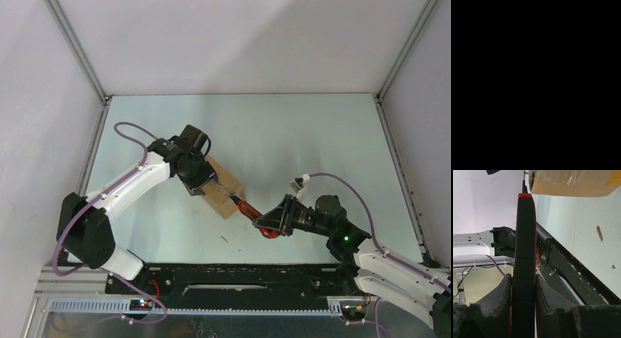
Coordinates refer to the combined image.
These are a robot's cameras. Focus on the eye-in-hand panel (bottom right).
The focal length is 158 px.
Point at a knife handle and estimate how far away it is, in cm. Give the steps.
Pixel: (525, 235)
Edges: (514, 264), (535, 265)
Apparent size = √((535 - 514)² + (265 - 264)²) = 21 px
Physical size ≈ 1.6 cm
Depth = focal length · physical size / apparent size = 158 · 1.6 / 21 = 12.0 cm
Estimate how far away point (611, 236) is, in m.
0.24
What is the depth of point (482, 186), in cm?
67.8
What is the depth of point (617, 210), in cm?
22.7
